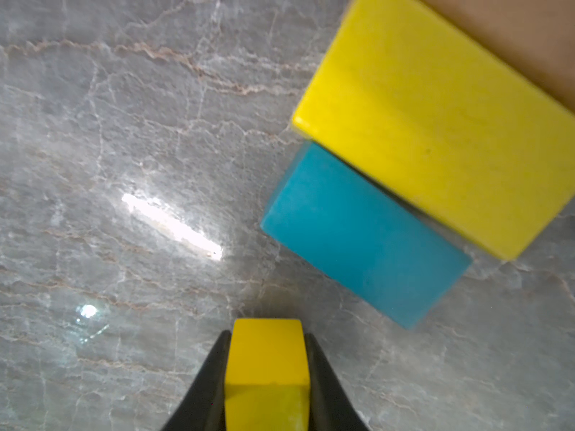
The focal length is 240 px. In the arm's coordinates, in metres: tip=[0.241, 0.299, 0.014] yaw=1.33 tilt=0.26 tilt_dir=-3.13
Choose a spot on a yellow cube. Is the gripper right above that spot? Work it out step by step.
Yellow cube: pixel (267, 358)
Spot straight below the gripper: (265, 347)
Offset right in the picture: about 0.001 m
Offset up in the picture: about 0.008 m, ignoring height (the point only appears below the landing spot because of the viewpoint)
Picture right, in the arm's axes = (cos(yaw), sin(yaw)) = (cos(1.33), sin(1.33)) = (0.238, 0.971)
Picture up, in the arm's axes = (-sin(yaw), cos(yaw)) = (-0.971, 0.238)
Move = offset right * picture right + offset up * picture up = 0.001 * (0.238, 0.971) + 0.008 * (-0.971, 0.238) = (-0.008, 0.003) m
New position = tip + move = (0.241, 0.299) + (-0.008, 0.003) = (0.233, 0.302) m
Length of the move = sqrt((-0.008)^2 + 0.003^2) = 0.009 m
Lined up (within 0.02 m)? 0.009 < 0.02, so yes
